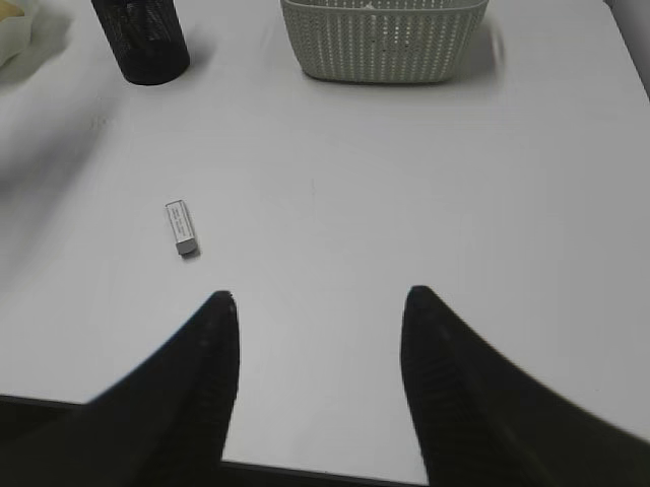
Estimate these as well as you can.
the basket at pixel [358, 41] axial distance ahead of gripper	0.392 metres
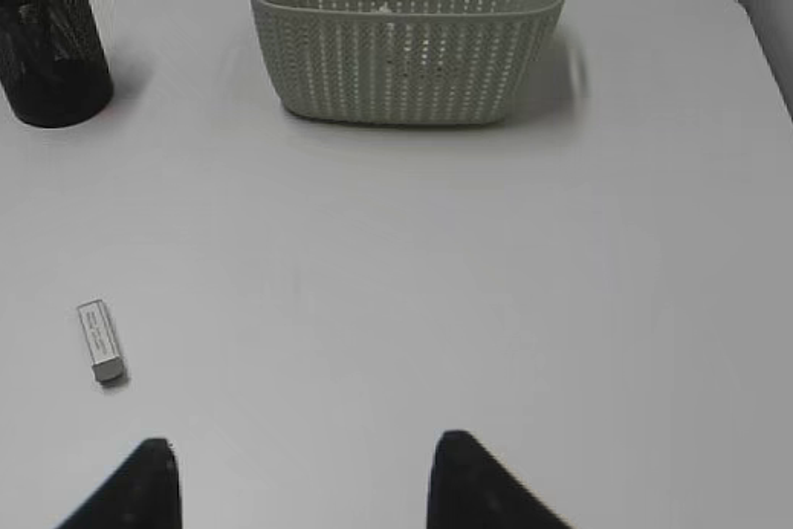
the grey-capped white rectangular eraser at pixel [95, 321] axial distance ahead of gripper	0.272 metres
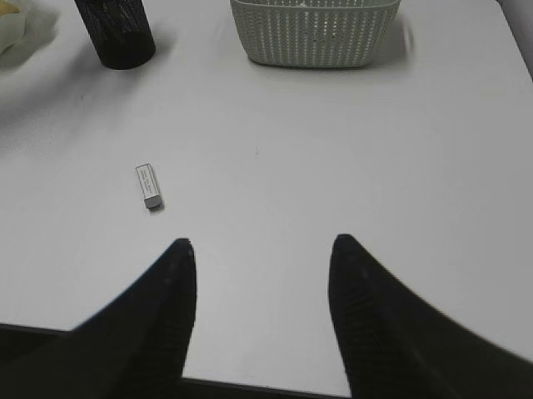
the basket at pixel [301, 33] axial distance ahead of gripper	0.390 metres
